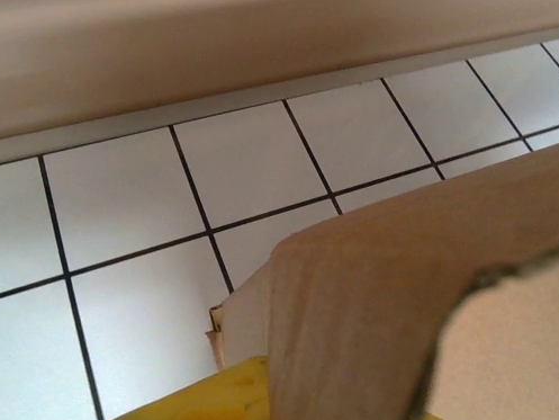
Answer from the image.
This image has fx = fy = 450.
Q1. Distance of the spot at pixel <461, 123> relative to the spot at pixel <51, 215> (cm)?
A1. 35.1 cm

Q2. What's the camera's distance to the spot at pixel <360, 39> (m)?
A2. 0.410 m

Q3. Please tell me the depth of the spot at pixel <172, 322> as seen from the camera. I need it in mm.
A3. 289 mm

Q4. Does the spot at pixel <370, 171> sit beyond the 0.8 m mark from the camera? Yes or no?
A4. no

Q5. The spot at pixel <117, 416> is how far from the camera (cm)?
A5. 25.9 cm

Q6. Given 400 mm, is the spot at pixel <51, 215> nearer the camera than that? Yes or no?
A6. yes

